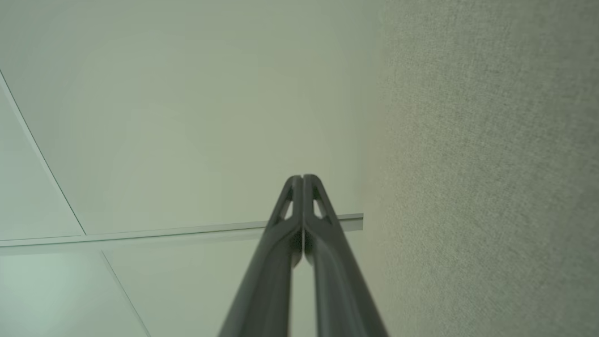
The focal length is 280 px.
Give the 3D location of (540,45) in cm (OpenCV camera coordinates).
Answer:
(10.0, -5.1, 11.3)

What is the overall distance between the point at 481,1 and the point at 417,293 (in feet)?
0.713

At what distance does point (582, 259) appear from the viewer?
0.369ft

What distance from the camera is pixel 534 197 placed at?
12.8cm

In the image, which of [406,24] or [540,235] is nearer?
[540,235]

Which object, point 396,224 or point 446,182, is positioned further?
point 396,224

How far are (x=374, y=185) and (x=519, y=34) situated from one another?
0.207 meters

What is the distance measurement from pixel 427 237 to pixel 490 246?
0.192 feet

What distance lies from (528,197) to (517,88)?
0.167ft

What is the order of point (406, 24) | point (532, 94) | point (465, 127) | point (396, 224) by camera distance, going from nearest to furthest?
1. point (532, 94)
2. point (465, 127)
3. point (406, 24)
4. point (396, 224)

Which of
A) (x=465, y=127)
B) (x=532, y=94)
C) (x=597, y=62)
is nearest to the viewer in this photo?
(x=597, y=62)

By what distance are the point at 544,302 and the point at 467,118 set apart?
0.323 ft

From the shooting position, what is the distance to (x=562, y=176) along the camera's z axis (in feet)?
0.375

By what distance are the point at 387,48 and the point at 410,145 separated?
0.095m

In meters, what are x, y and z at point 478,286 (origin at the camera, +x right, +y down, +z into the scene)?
(0.109, 0.072, 0.171)

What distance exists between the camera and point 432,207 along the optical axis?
0.675 ft

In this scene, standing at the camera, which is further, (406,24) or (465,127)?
(406,24)

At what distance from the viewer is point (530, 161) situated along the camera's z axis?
0.416ft

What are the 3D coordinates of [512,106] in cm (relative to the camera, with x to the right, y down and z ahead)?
(10.0, -2.9, 13.1)

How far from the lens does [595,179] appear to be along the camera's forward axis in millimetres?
103

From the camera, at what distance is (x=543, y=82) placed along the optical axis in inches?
4.52

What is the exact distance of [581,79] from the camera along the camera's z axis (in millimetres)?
101

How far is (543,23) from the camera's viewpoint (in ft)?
0.363
